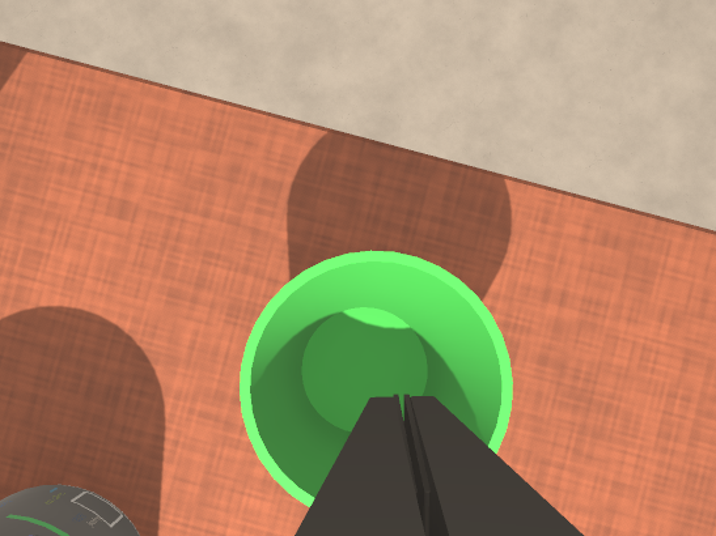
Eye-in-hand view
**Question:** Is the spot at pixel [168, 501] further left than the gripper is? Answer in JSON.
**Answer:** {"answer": true}

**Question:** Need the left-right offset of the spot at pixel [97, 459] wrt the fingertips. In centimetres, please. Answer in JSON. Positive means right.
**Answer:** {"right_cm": -9.7}

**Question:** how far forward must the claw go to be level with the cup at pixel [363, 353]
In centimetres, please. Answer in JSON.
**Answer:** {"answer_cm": 18.2}

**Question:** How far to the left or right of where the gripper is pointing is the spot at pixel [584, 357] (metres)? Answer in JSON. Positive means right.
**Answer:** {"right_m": 0.088}

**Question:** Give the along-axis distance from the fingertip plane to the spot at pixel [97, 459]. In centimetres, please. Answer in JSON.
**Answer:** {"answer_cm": 17.2}

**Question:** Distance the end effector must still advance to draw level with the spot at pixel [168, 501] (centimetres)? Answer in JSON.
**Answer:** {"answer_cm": 16.6}

